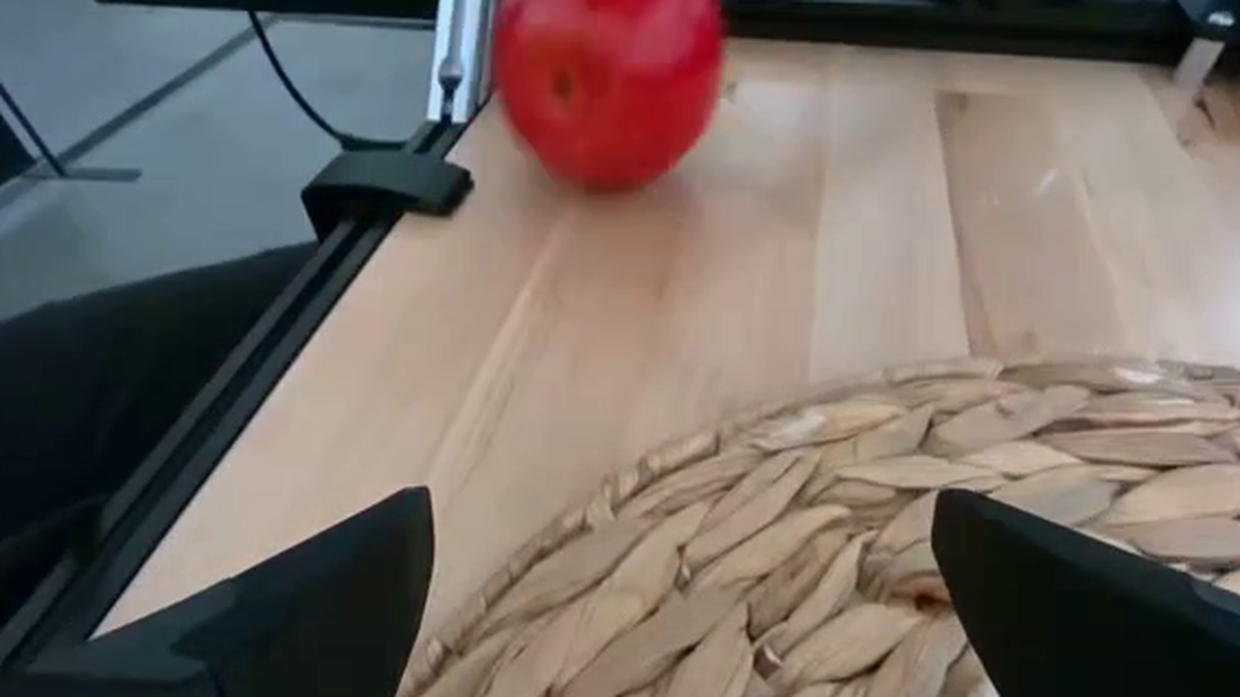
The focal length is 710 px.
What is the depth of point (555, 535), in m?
0.159
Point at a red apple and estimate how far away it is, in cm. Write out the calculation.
Position in the image: (605, 58)
Endpoints: (500, 90), (717, 90)
Size in the image = 717 - 500 = 217 px
Actual size ≈ 7.4 cm
Distance from the camera = focal length × actual size / size in the image = 710 × 7.4 / 217 = 24.2 cm
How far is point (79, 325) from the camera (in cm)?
46.5
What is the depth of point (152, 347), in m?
0.461
